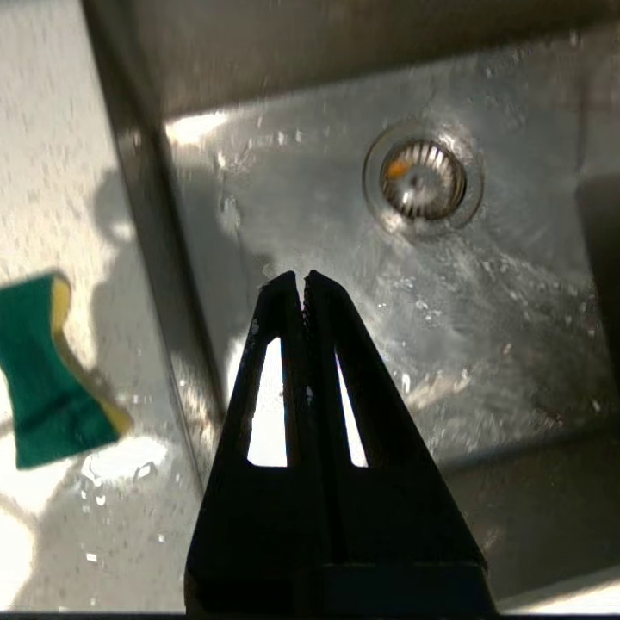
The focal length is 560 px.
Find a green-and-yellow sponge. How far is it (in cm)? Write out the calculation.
Location: (45, 378)
Edge pixels: (20, 280), (78, 455)
Size in pixels = sqrt((78 - 20)^2 + (455 - 280)^2) = 184 px
Actual size ≈ 9.5 cm
Distance from the camera = focal length * actual size / size in pixels = 560 * 9.5 / 184 = 28.9 cm
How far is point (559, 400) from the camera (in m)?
0.518
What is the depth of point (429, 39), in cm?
47.3
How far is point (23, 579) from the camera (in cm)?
27.8
